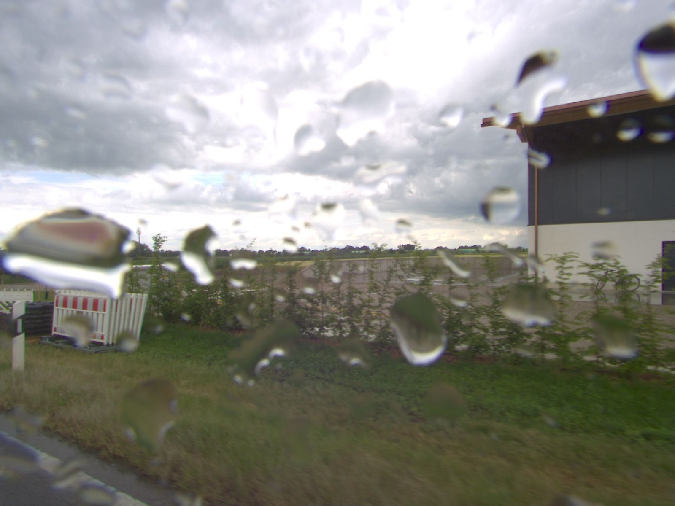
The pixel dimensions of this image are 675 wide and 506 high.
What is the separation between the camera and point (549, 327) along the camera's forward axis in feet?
20.6

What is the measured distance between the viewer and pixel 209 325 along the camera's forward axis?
1007cm

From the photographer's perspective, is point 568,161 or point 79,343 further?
point 568,161

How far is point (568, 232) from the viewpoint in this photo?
2022 centimetres

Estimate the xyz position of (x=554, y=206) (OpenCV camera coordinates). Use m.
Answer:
(10.66, -2.20, 20.51)

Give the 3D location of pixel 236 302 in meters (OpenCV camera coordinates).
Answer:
(-2.37, 1.11, 9.60)

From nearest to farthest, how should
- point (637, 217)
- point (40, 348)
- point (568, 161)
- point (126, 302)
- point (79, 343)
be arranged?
point (40, 348)
point (126, 302)
point (79, 343)
point (637, 217)
point (568, 161)

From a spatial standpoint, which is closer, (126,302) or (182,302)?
(126,302)

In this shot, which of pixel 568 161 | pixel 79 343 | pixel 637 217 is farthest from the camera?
pixel 568 161

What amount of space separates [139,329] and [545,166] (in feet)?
64.3

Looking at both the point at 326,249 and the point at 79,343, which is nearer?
the point at 326,249

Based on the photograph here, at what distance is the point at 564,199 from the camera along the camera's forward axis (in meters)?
20.3

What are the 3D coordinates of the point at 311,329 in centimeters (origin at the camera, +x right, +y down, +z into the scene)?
(-53, 148, 826)

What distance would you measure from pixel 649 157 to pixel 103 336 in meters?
22.0

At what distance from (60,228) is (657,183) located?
2783cm

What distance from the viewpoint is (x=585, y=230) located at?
65.1 ft

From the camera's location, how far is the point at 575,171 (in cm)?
2006

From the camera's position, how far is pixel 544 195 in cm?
2076

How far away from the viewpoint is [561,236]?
66.9 feet

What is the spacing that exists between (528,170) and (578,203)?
108 inches

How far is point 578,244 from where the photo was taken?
20.0m

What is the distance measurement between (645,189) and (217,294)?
19158mm

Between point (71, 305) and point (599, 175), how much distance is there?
70.4 ft
